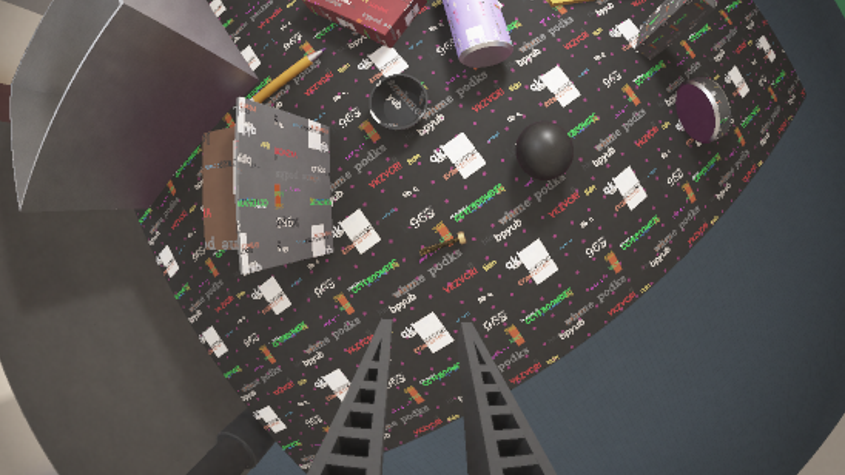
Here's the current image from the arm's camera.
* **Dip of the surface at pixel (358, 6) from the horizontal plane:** 0°
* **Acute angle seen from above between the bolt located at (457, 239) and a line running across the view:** 20°
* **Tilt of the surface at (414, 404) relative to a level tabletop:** 0°
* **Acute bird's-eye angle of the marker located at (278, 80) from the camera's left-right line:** 31°
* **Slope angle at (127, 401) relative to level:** 90°
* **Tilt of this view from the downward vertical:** 8°
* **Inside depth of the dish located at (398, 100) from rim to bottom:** 1.1in
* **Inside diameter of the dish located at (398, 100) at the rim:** 2.5in
